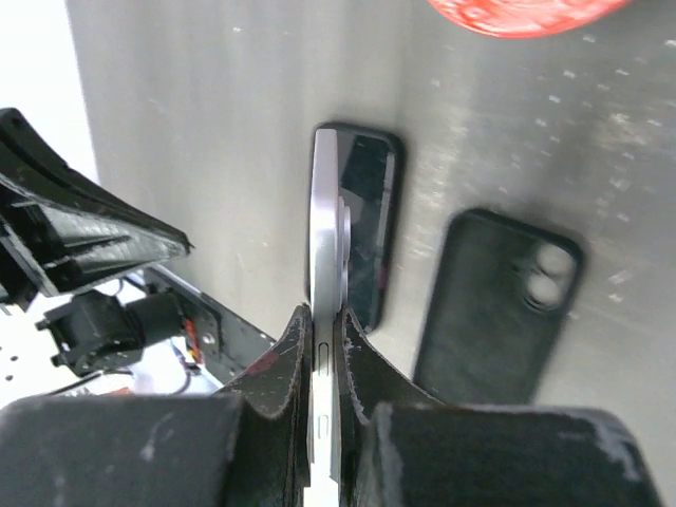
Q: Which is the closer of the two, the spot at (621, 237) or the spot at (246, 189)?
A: spot at (621, 237)
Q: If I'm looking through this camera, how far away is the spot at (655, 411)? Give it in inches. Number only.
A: 8.0
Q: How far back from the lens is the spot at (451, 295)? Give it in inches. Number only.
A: 10.5
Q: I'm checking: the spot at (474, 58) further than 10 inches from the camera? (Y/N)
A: N.
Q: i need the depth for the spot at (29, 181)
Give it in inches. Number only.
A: 8.4
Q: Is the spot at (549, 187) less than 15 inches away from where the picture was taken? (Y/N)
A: Y.
